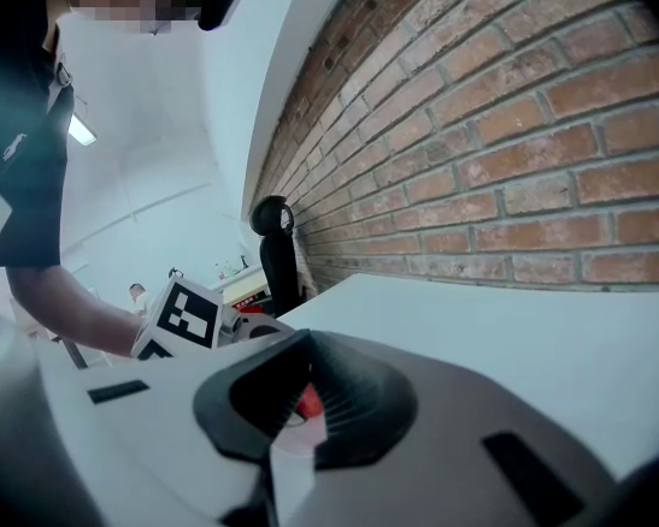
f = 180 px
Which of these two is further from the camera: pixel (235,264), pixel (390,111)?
Pixel (235,264)

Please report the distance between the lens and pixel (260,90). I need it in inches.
Approx. 14.8 inches

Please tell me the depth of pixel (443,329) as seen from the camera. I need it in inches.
Approx. 10.6 inches

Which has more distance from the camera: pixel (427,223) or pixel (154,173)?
Pixel (154,173)

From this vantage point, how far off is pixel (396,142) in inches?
Approx. 12.5 inches

